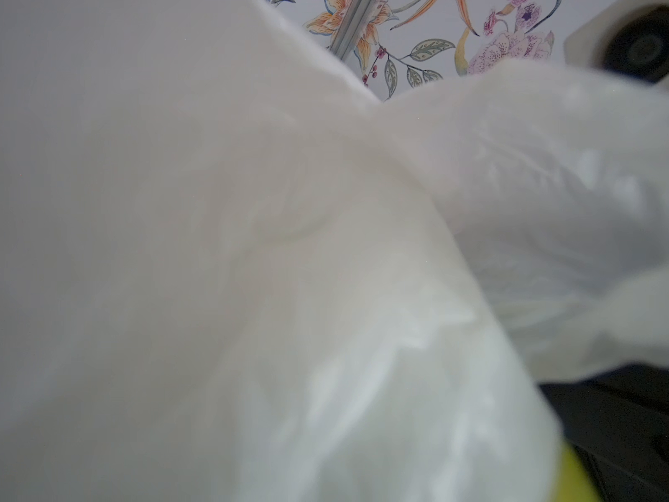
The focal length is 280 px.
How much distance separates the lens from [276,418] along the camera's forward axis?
0.423 feet

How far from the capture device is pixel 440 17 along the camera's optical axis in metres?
0.575

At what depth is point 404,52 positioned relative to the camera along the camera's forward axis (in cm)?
63.4

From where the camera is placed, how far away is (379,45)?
664mm

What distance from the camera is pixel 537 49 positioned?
50.9 cm

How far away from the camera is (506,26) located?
52.2 centimetres

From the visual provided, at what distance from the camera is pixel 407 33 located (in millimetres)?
619

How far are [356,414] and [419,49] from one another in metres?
0.720

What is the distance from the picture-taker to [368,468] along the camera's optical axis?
0.210ft

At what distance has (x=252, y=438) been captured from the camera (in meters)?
0.070

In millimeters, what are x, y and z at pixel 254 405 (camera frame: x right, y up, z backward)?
(-38, -66, -128)

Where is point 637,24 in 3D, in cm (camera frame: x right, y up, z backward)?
(9.4, 6.6, -9.6)

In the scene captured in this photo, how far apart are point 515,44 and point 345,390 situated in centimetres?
64.0

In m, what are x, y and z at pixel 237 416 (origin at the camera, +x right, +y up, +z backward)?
(-0.044, -0.069, -0.125)
